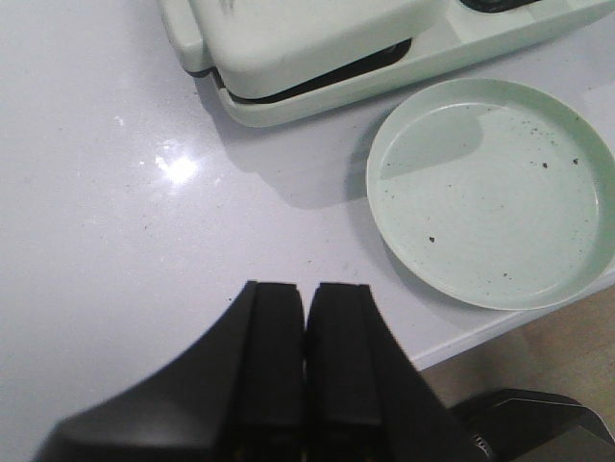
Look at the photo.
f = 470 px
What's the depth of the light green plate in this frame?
35.8 cm
